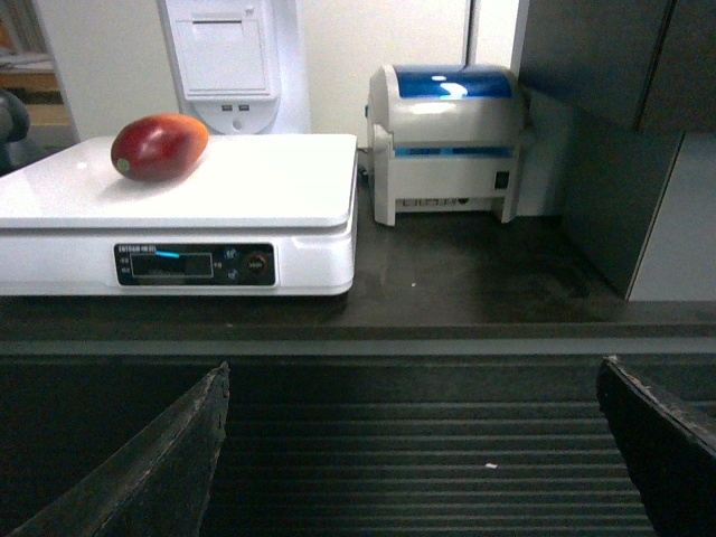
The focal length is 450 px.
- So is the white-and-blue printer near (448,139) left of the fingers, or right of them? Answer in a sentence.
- Relative to my fingers, the white-and-blue printer near (448,139) is on my right.
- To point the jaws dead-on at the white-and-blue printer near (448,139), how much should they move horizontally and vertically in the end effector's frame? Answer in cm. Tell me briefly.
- You'd move 7.5 centimeters right and 4.4 centimeters down.
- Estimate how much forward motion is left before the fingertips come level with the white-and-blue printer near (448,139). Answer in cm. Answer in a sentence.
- In the pointing direction, the distance still to close between the jaws and the white-and-blue printer near (448,139) is 42.5 centimeters.
